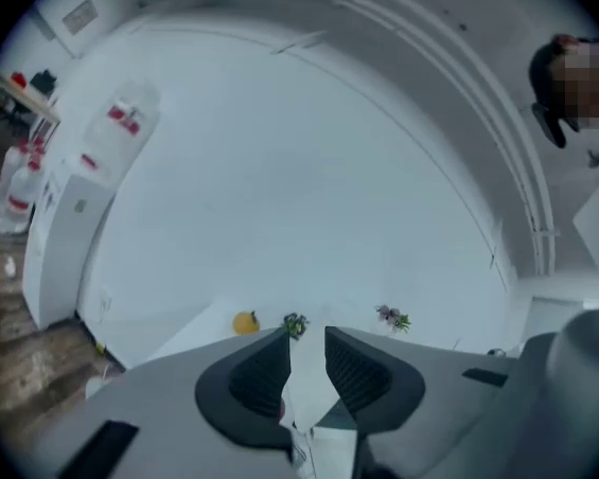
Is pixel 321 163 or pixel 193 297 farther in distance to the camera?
pixel 321 163

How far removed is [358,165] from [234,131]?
63.0 centimetres

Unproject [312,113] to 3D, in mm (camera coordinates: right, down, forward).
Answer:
(59, -672, 734)

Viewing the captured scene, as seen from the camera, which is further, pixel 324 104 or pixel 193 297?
pixel 324 104

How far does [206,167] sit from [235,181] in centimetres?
16.1

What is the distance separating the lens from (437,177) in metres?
0.852

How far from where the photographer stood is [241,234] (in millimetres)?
636

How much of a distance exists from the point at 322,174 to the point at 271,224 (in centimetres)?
33.0

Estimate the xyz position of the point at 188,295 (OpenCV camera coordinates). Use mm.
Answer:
(-468, 226, 576)

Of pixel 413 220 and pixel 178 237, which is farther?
pixel 413 220

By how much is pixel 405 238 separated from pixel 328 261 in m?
0.463

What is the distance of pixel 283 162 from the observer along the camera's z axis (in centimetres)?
68.9

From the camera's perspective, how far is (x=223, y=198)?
0.638 metres

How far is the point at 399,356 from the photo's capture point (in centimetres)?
5.4

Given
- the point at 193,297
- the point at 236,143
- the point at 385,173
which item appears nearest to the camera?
the point at 193,297

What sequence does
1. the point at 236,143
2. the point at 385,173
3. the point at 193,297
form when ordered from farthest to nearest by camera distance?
the point at 385,173, the point at 236,143, the point at 193,297

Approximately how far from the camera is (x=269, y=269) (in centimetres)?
63.9

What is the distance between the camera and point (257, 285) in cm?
62.3

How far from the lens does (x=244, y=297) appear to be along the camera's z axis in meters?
0.610

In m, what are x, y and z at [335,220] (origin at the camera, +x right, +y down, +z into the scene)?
(0.161, -0.084, 0.701)

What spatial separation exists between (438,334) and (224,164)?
5.254 feet

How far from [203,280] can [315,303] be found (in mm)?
481

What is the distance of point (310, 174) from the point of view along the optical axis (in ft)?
2.306
